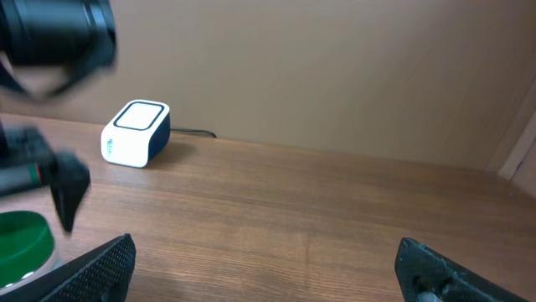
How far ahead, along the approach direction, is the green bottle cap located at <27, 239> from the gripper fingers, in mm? About 93 mm
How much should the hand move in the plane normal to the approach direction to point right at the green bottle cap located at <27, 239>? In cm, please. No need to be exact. Left 19 cm, down 8 cm
